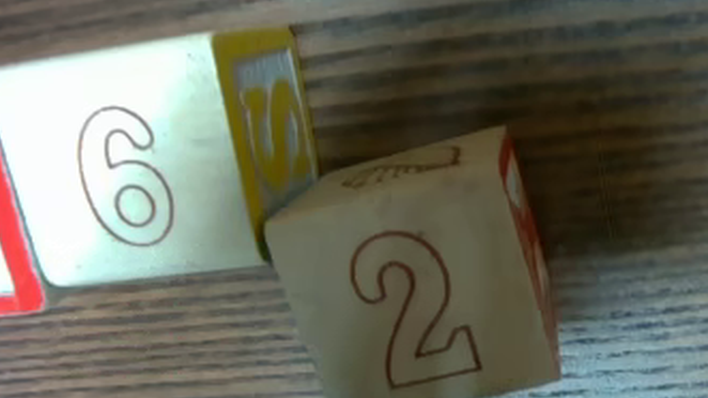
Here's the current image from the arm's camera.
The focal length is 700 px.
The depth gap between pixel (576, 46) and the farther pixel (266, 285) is 0.02 m.
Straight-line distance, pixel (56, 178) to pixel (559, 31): 0.07 m.
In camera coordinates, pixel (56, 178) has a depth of 0.09 m.
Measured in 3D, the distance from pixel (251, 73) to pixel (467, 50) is 0.03 m.
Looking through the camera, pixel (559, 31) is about 0.10 m away.
